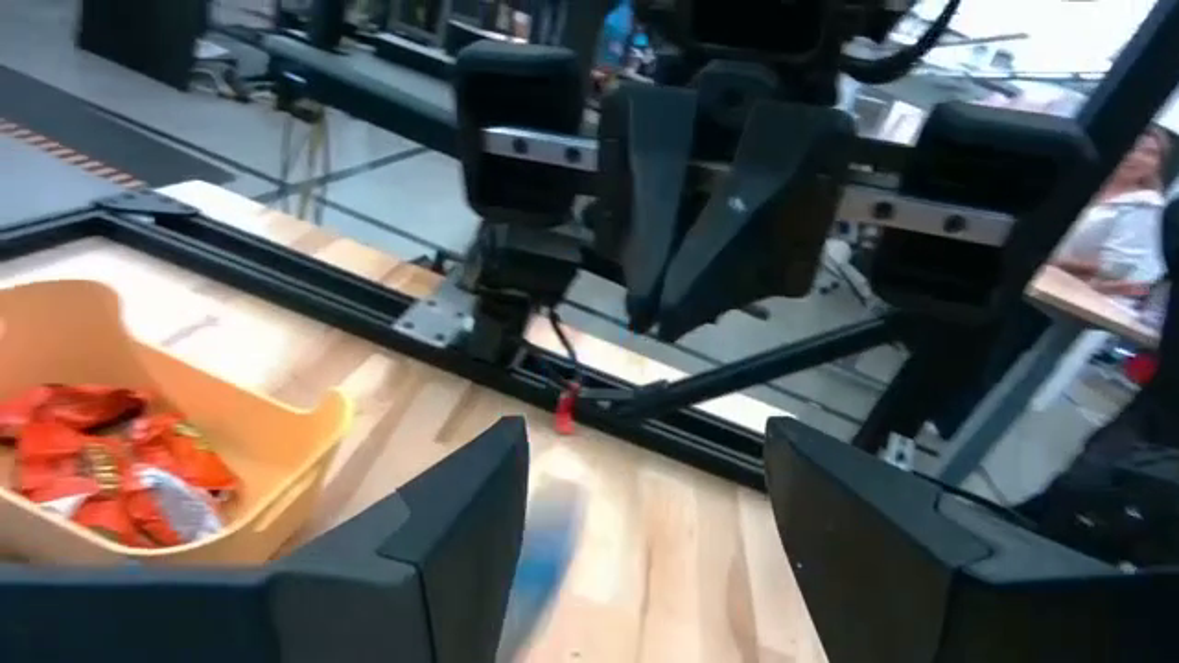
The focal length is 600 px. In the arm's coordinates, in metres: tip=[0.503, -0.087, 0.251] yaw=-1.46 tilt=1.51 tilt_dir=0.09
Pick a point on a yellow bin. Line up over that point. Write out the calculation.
Yellow bin: pixel (67, 343)
Spot straight below the gripper: below the image
Error right in the image ≈ -0.269 m
Error up in the image ≈ 0.224 m
Image right, in the arm's axes = (cos(yaw), sin(yaw)) = (cos(-1.46), sin(-1.46)) = (0.111, -0.994)
Image up, in the arm's axes = (-sin(yaw), cos(yaw)) = (0.994, 0.111)
Move = error right × image right + error up × image up = -0.269 × (0.111, -0.994) + 0.224 × (0.994, 0.111) = (0.193, 0.292) m
Target = tip + move = (0.503, -0.087) + (0.193, 0.292) = (0.696, 0.205) m
Length of the move = √(0.193² + 0.292²) = 0.350 m
Lined up before moving (within 0.02 m)? 0.350 ≥ 0.02, so no
